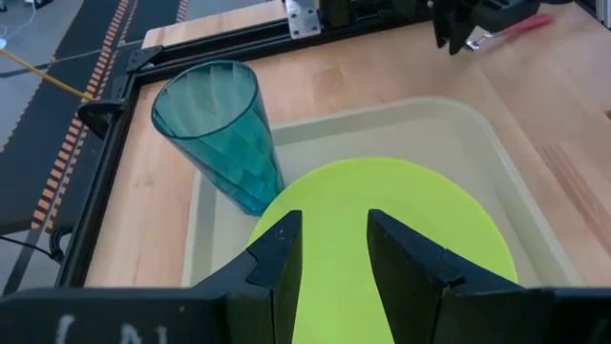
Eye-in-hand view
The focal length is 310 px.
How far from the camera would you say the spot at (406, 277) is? Around 74 millimeters.
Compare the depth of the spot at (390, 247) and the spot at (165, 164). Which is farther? The spot at (165, 164).
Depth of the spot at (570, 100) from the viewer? Around 371 millimeters.
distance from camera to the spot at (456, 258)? Around 69 millimeters.
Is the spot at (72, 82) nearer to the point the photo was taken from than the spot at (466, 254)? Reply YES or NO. NO.
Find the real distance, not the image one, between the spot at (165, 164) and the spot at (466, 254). Around 385 millimeters.
